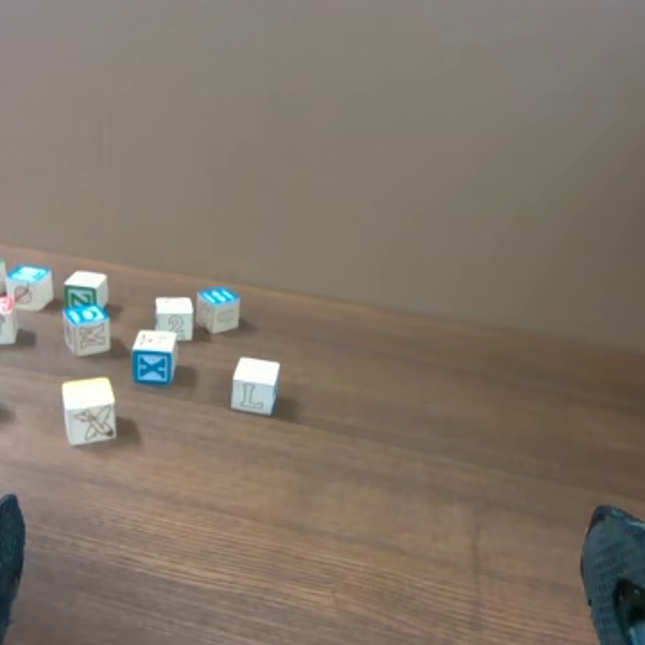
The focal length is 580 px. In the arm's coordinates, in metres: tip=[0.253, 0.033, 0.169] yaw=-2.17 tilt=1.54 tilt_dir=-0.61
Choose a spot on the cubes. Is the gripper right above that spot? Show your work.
Cubes: at (153, 355)
Going straight down, the gripper lands: below the image
Error right in the image ≈ -0.098 m
Error up in the image ≈ 0.315 m
Image right, in the arm's axes = (cos(yaw), sin(yaw)) = (cos(-2.17), sin(-2.17)) = (-0.564, -0.826)
Image up, in the arm's axes = (-sin(yaw), cos(yaw)) = (0.826, -0.564)
Move = error right × image right + error up × image up = -0.098 × (-0.564, -0.826) + 0.315 × (0.826, -0.564) = (0.315, -0.097) m
New position = tip + move = (0.253, 0.033) + (0.315, -0.097) = (0.568, -0.064) m
Length of the move = √(0.315² + (-0.097)²) = 0.330 m
Lined up (within 0.02 m)? 0.330 ≥ 0.02, so no
